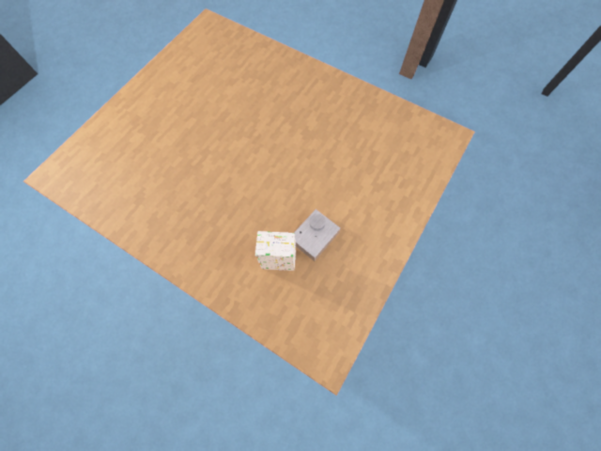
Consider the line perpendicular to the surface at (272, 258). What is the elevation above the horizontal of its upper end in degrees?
~2 degrees
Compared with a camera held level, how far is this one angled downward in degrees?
~68 degrees
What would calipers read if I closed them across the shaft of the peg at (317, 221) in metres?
~0.04 m
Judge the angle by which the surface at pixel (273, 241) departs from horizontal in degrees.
~0 degrees
